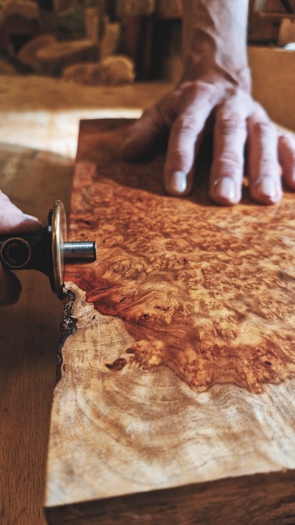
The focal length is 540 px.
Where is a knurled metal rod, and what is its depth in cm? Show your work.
Location: (79, 250)
Edges: (62, 250), (95, 251)
Size in the image = √((95 − 62)² + (251 − 250)²) = 33 px
Physical size ≈ 1.6 cm
Depth = focal length × physical size ÷ size in the image = 540 × 1.6 ÷ 33 = 26.2 cm
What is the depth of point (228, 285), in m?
0.265
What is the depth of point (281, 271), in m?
0.279
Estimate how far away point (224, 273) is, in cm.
27.4
